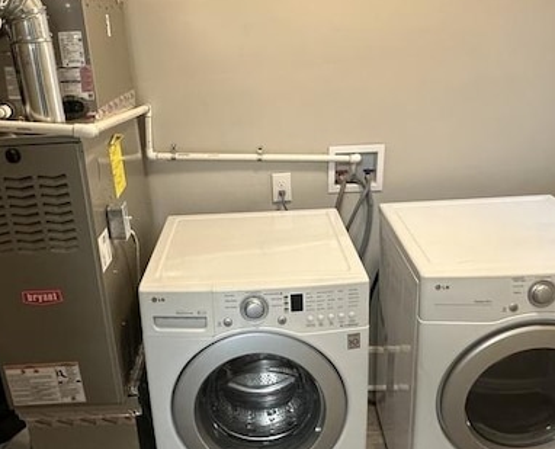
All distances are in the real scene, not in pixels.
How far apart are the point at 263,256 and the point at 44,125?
0.65m

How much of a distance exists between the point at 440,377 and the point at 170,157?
1.15 meters

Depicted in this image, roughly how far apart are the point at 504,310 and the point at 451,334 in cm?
15

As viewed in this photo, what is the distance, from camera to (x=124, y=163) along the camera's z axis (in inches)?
63.0

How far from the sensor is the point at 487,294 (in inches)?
52.1

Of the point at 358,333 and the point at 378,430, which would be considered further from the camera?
the point at 378,430

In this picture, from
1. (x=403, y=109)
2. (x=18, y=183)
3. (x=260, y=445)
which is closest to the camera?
(x=18, y=183)

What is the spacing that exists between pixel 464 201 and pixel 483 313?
58 centimetres

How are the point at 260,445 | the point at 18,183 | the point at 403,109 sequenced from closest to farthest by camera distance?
the point at 18,183
the point at 260,445
the point at 403,109

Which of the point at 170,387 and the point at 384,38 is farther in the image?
the point at 384,38

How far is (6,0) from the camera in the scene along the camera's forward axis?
45.9 inches

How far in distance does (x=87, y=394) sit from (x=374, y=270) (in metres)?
1.11

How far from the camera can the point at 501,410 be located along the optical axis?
157 centimetres

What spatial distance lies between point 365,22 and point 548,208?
2.94 feet

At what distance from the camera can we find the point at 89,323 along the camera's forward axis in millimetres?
1434

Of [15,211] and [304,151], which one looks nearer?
[15,211]

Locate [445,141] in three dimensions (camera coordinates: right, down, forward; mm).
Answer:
(634, -313, 1929)

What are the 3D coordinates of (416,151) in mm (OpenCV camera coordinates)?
(525, -275, 1941)

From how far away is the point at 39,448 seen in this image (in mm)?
1624

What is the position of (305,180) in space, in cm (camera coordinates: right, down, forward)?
(11, -17, 199)

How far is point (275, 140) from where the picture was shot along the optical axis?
6.29ft

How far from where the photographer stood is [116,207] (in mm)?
1469

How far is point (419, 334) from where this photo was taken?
54.9 inches
